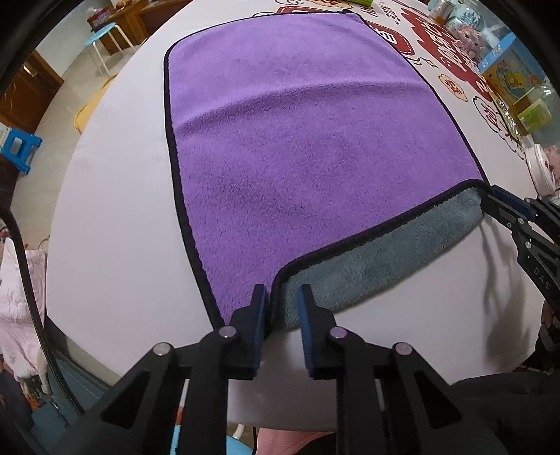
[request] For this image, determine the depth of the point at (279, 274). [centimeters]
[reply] 13 centimeters
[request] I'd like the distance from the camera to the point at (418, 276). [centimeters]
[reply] 14 centimeters
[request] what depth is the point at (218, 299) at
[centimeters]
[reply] 13 centimeters
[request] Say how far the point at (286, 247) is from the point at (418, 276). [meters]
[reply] 0.11 meters
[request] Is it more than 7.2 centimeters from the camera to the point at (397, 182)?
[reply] Yes
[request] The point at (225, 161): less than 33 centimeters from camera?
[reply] Yes
